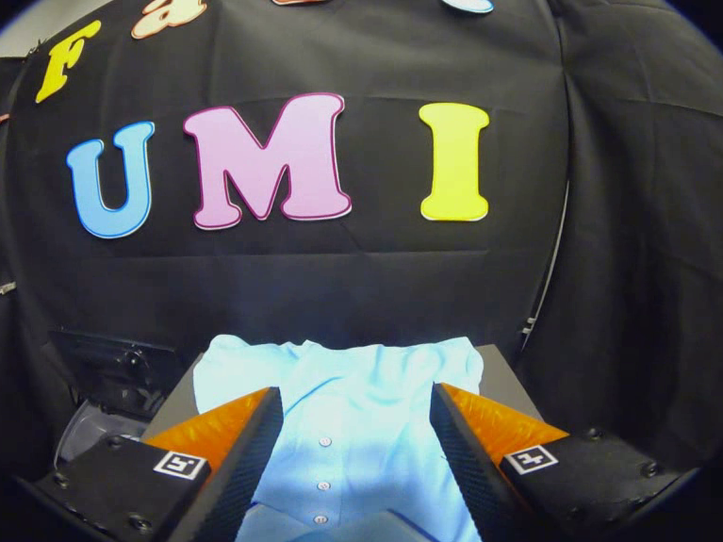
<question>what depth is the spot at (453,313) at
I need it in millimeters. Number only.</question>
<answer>739</answer>
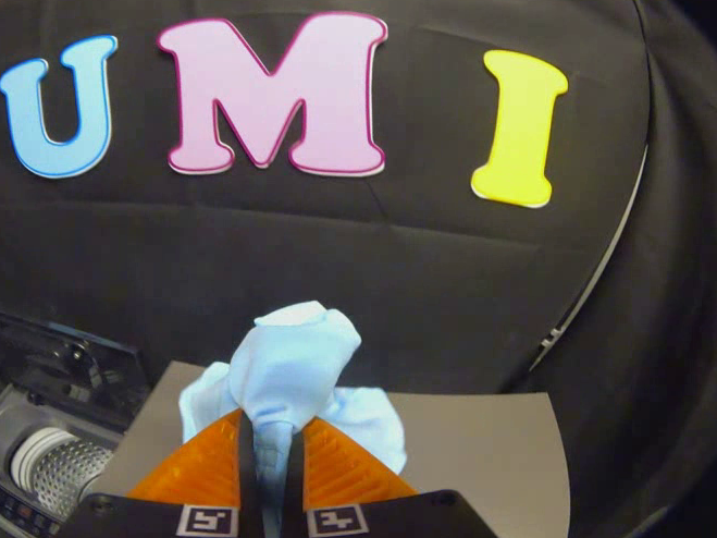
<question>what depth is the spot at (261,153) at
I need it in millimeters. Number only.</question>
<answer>520</answer>
